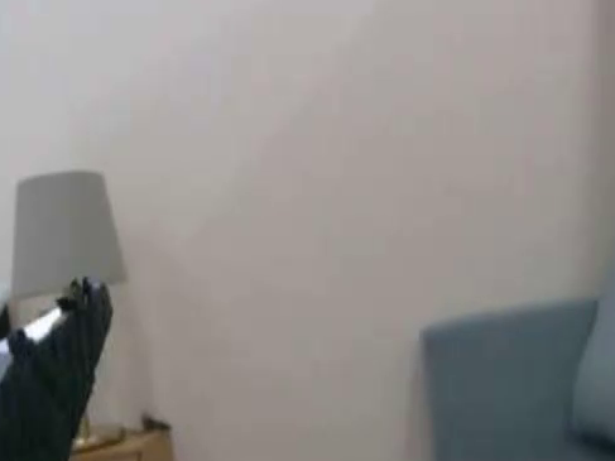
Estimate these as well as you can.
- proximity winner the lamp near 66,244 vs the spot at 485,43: The lamp near 66,244
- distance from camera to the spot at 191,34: 2.0 m
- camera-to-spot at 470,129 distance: 2.0 m
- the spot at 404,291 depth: 2.0 m
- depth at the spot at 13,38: 2.0 m
